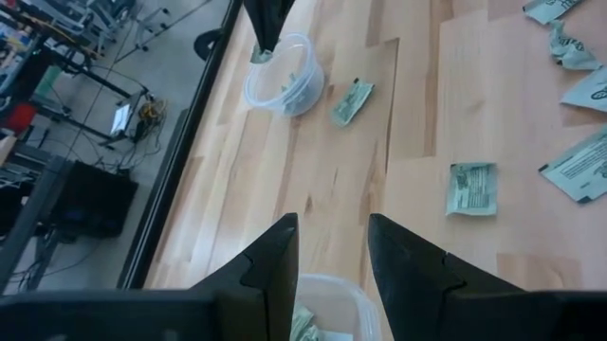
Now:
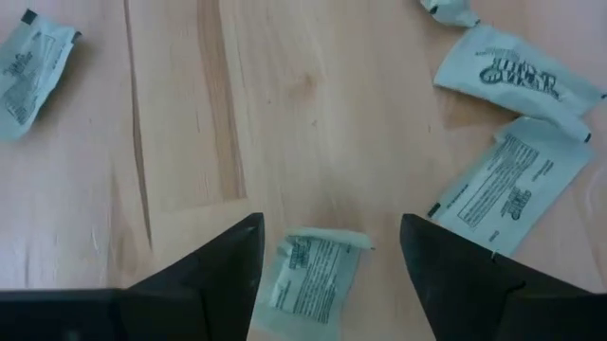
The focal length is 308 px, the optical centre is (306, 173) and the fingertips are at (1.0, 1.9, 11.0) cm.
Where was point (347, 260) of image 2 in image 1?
[489, 178]
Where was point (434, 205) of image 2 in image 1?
[544, 165]
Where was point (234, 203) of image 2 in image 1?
[428, 158]
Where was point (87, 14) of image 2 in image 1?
[378, 78]
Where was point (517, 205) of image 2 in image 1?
out of view
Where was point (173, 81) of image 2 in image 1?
[410, 104]
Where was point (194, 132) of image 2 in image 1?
[415, 126]
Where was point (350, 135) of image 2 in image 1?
[499, 129]
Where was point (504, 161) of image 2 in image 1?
[603, 144]
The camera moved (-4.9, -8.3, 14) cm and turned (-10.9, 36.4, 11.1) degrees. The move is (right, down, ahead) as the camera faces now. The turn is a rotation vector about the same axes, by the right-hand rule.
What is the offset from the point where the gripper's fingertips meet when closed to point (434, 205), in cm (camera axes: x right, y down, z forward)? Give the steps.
In image 1: (544, 165)
Lens distortion: small
With the camera's turn undone = (544, 165) rotated by (10.9, -36.4, -11.1) degrees = (307, 91)
Parallax in x = 307 - 434 = -127 px
Pixels from centre = 307 - 306 = 1 px
Depth = (focal length * move right - pixels from centre * move ahead) / parallax = (308 * (-4.9) - 1 * 14) / (-127) = (-1509.2 - 14) / (-127) = -1523.2 / (-127) = 12.0 cm
Right of the camera = (x - centre x) * depth / focal length = (434 - 306) * 12.0 / 308 = 5.0 cm
Down from the camera = (y - centre y) * depth / focal length = (205 - 173) * 12.0 / 308 = 1.2 cm
Offset = (right, down, depth) - fingertips = (5.0, 1.2, 12.0) - (1.0, 1.9, 11.0) = (4.0, -0.7, 1.0) cm
Is that point where the fingertips would close? maybe
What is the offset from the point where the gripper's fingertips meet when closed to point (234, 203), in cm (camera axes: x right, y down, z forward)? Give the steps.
In image 1: (428, 158)
Lens distortion: small
With the camera's turn undone = (428, 158) rotated by (10.9, -36.4, -11.1) degrees = (215, 94)
Parallax in y = 94 - 203 = -109 px
Pixels from centre = 94 - 173 = -79 px
Depth = (focal length * move down - pixels from centre * move ahead) / parallax = (308 * (-8.3) - (-79) * 14) / (-109) = (-2556.4 - (-1106)) / (-109) = -1450.4 / (-109) = 13.3 cm
Right of the camera = (x - centre x) * depth / focal length = (234 - 306) * 13.3 / 308 = -3.1 cm
Down from the camera = (y - centre y) * depth / focal length = (203 - 173) * 13.3 / 308 = 1.3 cm
Offset = (right, down, depth) - fingertips = (-3.1, 1.3, 13.3) - (1.0, 1.9, 11.0) = (-4.1, -0.6, 2.3) cm
Is that point where the fingertips would close? no
